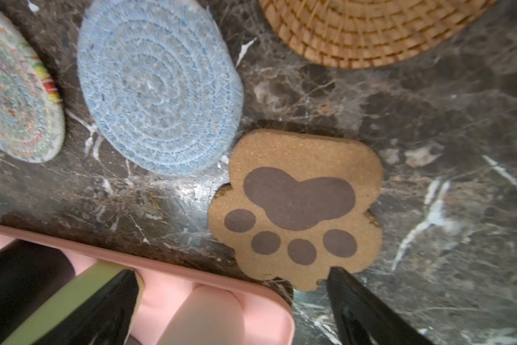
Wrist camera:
What lateral offset do the fingertips have to make up to be aligned with the blue-grey coaster near x=162, y=86? Answer in cm. Left 4.2 cm.
What lateral offset do the fingertips have to make up to be aligned with the tan rattan coaster near x=346, y=28? Answer in cm. Right 5.1 cm.
What lateral offset do the fingertips have to make up to be aligned with the paw-shaped coaster near x=290, y=215? Answer in cm. Right 4.0 cm.
How far ahead of your fingertips is the blue-grey coaster near x=162, y=86, counting only the way the gripper faces? Answer in cm. 6.3 cm.
How far past the fingertips, in the pointing direction, is the paw-shaped coaster near x=290, y=215? Answer in cm. 4.6 cm.
How far away does the tan rattan coaster near x=346, y=28 sit from the point where this was shot? Answer in cm. 9.0 cm.
